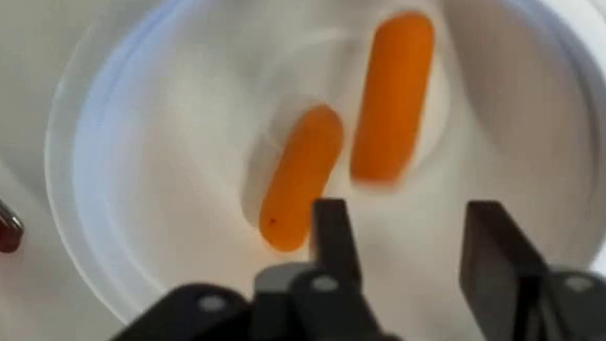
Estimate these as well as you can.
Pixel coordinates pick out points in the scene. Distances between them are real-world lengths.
Tell me the distance between the spot at (550, 10) and the spot at (312, 273). Round it. Say it as you would aloud.
Answer: Eight centimetres.
Nearer to camera: the spot at (235, 6), or the spot at (331, 225)?
Answer: The spot at (331, 225).
Report the depth value at the spot at (117, 42). Round it. Say it as you would aloud.
Answer: Seventeen centimetres.
If I'm looking through this camera, how far away is the spot at (104, 33)? Round it. Say it as you would aloud.
Answer: Seventeen centimetres.
Depth check: is the spot at (550, 10) in front of the spot at (312, 273) from the camera's point of view? Reply YES or NO.
Answer: NO.
how far is it the spot at (331, 225) to the spot at (117, 42)
Round it. Say it as you would aloud.
Answer: Seven centimetres.
Is the camera more than 60 centimetres away from the spot at (67, 281)? Reply YES or NO.
Answer: NO.
